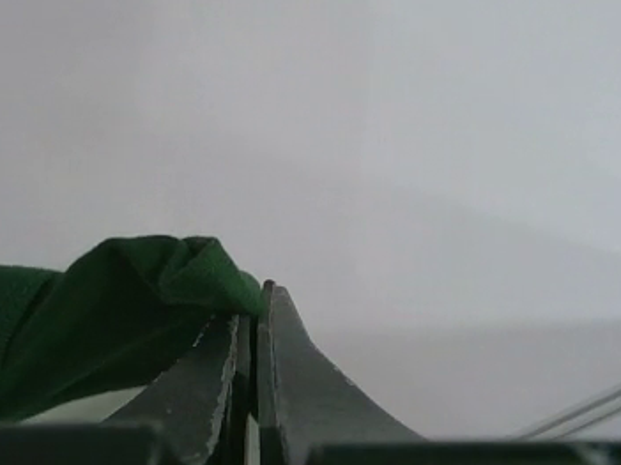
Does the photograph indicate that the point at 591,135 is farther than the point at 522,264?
No

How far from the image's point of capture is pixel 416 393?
3.294 feet

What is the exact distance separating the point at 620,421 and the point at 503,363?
220 millimetres

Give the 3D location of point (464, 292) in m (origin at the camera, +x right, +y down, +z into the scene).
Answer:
(0.195, 0.076, 0.905)

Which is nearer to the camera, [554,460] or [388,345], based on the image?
[554,460]

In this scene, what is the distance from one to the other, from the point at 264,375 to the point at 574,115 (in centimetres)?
75.6

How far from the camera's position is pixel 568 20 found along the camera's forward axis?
0.713 metres

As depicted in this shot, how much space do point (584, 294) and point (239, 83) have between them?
21.42 inches

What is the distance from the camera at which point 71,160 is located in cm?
72.0

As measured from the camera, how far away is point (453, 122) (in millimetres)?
761

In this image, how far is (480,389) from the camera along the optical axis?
3.335 ft

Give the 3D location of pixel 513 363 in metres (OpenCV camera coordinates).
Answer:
(0.283, 0.183, 0.996)

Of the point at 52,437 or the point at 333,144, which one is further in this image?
the point at 333,144

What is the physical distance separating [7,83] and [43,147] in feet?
0.247

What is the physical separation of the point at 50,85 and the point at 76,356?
571 mm

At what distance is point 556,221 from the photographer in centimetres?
86.0

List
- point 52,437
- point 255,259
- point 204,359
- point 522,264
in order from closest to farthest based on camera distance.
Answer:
point 52,437 < point 204,359 < point 255,259 < point 522,264

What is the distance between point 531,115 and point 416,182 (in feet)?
0.468

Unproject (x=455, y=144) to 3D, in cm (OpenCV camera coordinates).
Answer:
(15.9, -9.8, 77.7)

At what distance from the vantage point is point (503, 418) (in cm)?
106.0

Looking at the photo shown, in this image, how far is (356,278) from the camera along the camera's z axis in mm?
867

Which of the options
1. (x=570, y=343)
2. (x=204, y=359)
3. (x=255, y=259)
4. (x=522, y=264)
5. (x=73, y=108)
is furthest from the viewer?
(x=570, y=343)

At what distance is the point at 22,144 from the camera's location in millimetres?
702
